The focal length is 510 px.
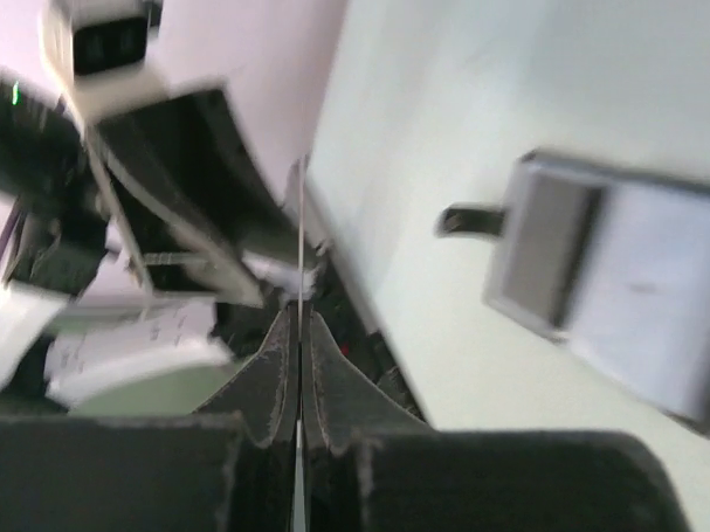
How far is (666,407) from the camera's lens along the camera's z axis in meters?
0.25

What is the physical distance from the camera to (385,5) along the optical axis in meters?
0.49

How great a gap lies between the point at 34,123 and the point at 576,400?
1.182 feet

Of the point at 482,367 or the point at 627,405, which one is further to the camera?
the point at 482,367

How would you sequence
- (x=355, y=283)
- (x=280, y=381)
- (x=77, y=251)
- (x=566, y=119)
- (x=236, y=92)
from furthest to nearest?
(x=236, y=92)
(x=355, y=283)
(x=77, y=251)
(x=566, y=119)
(x=280, y=381)

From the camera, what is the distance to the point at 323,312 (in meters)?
0.58

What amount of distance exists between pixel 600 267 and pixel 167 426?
11.11 inches

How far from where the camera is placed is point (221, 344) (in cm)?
50.1

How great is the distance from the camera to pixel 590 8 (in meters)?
0.29

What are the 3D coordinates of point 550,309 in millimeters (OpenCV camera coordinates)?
(112, 25, 304)

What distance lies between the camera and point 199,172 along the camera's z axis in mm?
269

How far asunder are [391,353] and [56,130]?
33.3 cm

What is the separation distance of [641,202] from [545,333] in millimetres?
91

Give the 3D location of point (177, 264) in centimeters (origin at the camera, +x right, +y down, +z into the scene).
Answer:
(-9.4, -0.1, 25.9)

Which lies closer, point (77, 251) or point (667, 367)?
point (667, 367)

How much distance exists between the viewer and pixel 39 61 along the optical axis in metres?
0.57

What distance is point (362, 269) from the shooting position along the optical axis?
0.54 meters

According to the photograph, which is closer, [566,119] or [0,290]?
[566,119]

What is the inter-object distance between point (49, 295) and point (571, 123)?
386mm

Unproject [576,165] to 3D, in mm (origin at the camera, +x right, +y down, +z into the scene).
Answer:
(123, -57, 296)

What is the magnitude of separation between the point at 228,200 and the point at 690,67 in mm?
227

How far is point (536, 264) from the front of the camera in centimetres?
31.4

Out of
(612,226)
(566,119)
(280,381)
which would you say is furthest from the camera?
(566,119)
